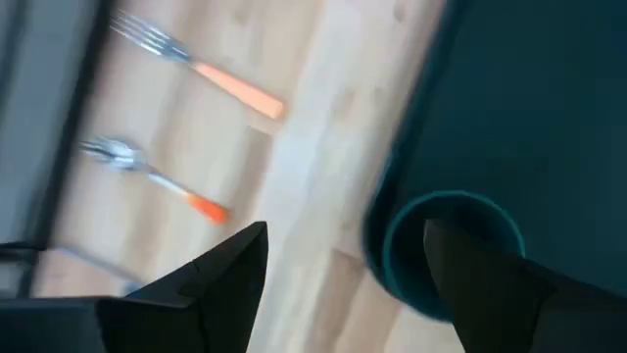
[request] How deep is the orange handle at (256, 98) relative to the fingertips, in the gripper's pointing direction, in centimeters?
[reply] About 24 cm, forward only.
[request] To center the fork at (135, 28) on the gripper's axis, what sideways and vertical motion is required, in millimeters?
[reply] It's 216 mm to the left and 94 mm up in the gripper's frame.
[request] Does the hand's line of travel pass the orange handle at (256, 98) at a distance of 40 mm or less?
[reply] no
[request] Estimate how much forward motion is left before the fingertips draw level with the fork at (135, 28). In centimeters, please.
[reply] Around 29 cm to go.
